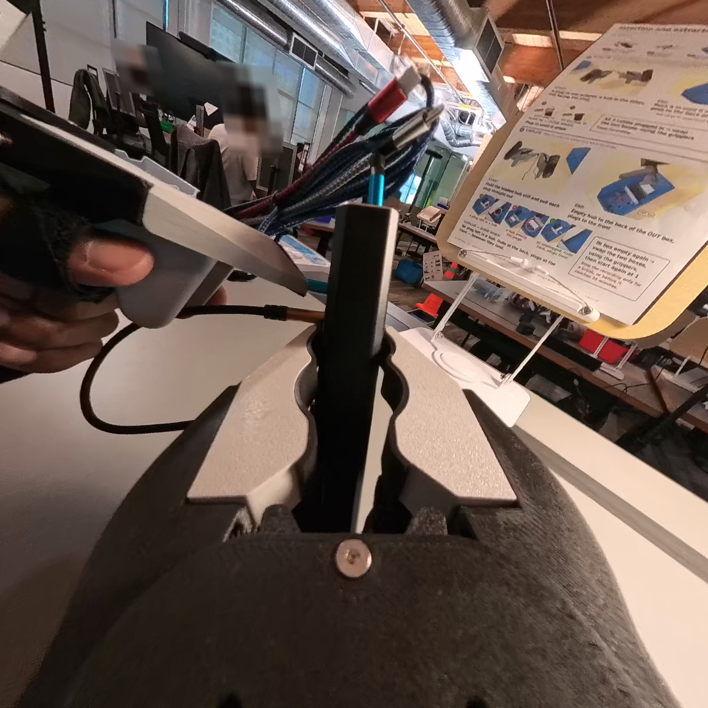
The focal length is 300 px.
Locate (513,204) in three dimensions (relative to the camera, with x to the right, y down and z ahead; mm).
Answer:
(242, -226, 449)

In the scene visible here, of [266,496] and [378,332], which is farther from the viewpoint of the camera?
[378,332]

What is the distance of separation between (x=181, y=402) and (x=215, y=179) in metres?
2.185

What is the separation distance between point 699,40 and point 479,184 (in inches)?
12.67

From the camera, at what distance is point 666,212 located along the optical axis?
1.148 feet

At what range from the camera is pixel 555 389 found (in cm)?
259.4

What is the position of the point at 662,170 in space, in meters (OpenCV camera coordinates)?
(0.370, -0.220, 0.356)

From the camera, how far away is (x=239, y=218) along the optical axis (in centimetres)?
15.8

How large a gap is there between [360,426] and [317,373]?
0.027 meters

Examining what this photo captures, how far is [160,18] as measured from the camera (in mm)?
4548

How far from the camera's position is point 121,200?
10.0 centimetres

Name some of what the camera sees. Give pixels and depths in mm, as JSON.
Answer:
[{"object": "black hub", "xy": [354, 291], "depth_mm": 112}]

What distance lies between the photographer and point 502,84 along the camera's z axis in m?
4.166

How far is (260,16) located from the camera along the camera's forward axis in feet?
16.269

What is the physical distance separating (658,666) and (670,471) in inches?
127.50

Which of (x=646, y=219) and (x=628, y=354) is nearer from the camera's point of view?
(x=646, y=219)

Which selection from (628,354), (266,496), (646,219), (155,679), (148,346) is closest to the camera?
(155,679)

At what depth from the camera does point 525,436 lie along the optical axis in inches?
15.43
